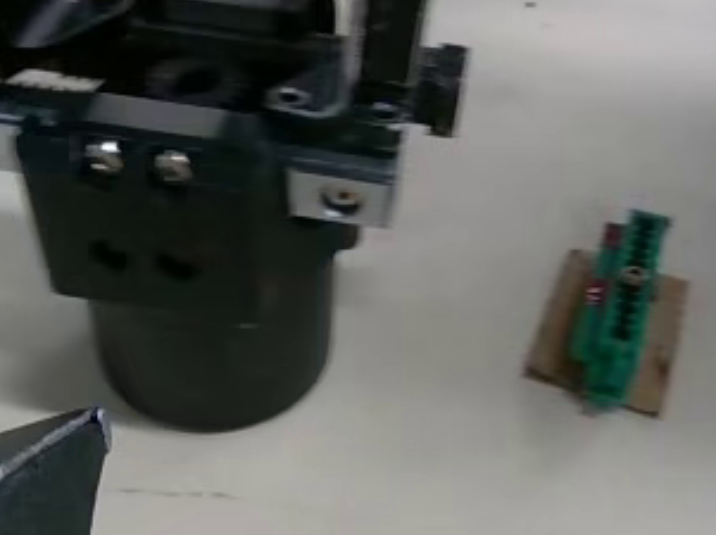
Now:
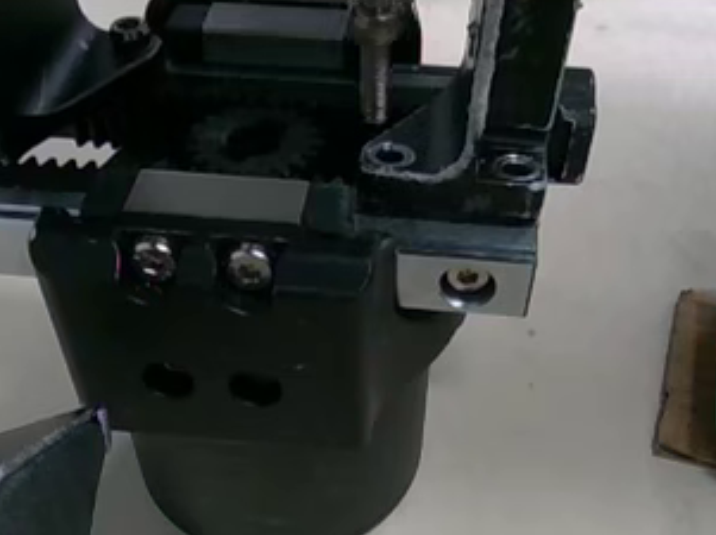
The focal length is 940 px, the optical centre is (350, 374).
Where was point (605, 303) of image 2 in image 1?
[506, 255]
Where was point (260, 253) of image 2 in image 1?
[180, 158]
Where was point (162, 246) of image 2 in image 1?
[110, 147]
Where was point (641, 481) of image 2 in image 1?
[509, 397]
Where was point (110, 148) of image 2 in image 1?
[85, 82]
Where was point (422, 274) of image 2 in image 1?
[307, 189]
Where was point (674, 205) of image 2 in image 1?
[580, 180]
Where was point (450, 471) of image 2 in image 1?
[352, 375]
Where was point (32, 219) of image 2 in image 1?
[17, 125]
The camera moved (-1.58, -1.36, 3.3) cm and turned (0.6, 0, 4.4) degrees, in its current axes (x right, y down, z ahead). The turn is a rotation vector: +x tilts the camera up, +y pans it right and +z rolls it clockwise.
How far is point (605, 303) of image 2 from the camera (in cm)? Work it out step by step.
Match in image 1: (506, 255)
Lens distortion: small
Without the rotation = (506, 255) rotated by (-0.6, 0, -4.4) degrees = (497, 253)
Disparity in x = 497 - 605 = -108 px
Pixels from centre = 497 - 350 = 147 px
Depth = (focal length * move right - pixels from centre * move ahead) / disparity = (940 * (-1.58) - 147 * 3.3) / (-108) = (-1485.2 - 485.1) / (-108) = -1970.3 / (-108) = 18.2 cm
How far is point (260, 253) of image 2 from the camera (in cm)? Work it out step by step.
Match in image 1: (180, 158)
Lens distortion: small
Without the rotation = (180, 158) rotated by (-0.6, 0, -4.4) degrees = (165, 182)
Disparity in x = 165 - 260 = -95 px
Pixels from centre = 165 - 350 = -185 px
Depth = (focal length * move right - pixels from centre * move ahead) / disparity = (940 * (-1.58) - (-185) * 3.3) / (-95) = (-1485.2 - (-610.5)) / (-95) = -874.7 / (-95) = 9.2 cm
